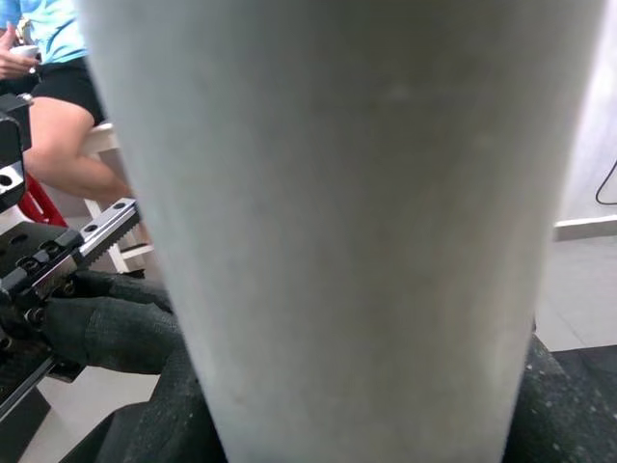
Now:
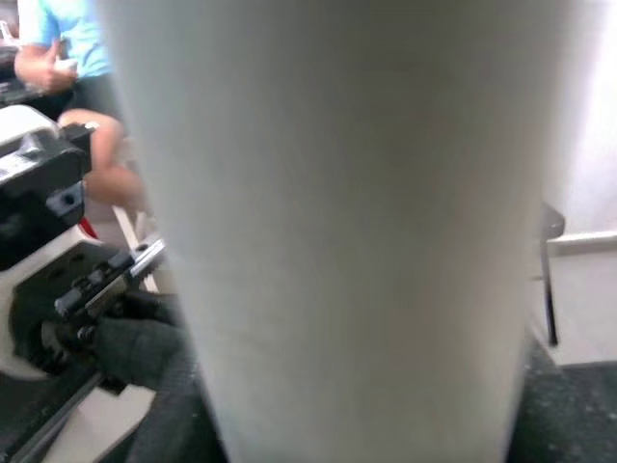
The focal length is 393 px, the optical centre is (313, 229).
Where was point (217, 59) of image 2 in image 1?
out of view
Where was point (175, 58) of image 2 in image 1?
out of view
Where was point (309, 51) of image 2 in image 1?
out of view
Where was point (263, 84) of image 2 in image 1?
out of view
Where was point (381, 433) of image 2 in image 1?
out of view
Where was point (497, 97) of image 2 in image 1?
out of view
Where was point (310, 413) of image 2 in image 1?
out of view
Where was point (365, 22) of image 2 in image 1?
out of view
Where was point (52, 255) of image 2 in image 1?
out of view
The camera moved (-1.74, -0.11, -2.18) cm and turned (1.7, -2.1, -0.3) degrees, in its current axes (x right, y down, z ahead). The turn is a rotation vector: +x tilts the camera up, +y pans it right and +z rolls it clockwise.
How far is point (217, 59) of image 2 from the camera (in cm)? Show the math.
Match in image 1: out of view, so can't triangulate
Depth by eye ~ 4.5 cm
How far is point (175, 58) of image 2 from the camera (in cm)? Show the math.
Match in image 1: out of view, so can't triangulate
Depth by eye ~ 4.6 cm
